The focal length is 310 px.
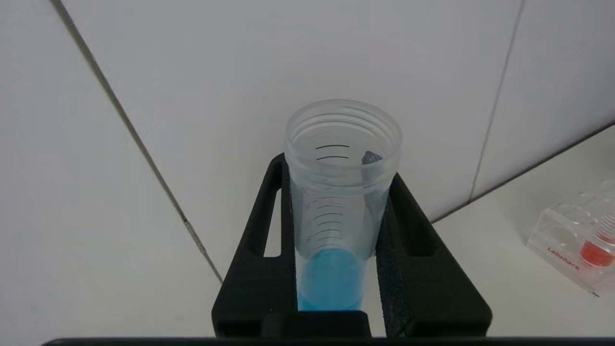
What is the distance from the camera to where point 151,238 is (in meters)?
0.264

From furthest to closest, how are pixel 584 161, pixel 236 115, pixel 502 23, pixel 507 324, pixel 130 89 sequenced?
pixel 584 161, pixel 507 324, pixel 502 23, pixel 236 115, pixel 130 89

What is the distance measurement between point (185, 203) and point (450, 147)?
320mm

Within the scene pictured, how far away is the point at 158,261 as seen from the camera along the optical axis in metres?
0.280

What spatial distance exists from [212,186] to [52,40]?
0.466 ft

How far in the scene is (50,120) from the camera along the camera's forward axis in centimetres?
18.9

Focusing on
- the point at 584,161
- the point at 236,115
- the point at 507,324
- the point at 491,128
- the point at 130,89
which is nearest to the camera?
the point at 130,89

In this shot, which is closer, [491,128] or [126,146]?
[126,146]

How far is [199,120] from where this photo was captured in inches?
9.22

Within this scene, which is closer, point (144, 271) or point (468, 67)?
point (144, 271)

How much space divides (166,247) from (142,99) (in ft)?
0.446

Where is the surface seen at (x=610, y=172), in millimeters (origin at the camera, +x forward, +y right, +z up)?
(494, 491, -3)

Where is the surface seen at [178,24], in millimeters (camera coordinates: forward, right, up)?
(193, -79, 92)

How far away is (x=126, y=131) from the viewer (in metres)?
0.214

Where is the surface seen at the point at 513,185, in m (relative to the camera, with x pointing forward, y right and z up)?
(0.495, 0.337, -0.024)

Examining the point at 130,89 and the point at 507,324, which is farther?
the point at 507,324

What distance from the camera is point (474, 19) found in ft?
0.961

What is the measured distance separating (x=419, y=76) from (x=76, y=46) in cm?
27.9

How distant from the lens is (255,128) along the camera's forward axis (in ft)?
0.865

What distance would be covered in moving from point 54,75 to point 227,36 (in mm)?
104

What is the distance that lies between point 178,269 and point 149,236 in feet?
0.172

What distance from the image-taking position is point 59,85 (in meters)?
0.181

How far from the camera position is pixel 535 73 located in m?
0.380
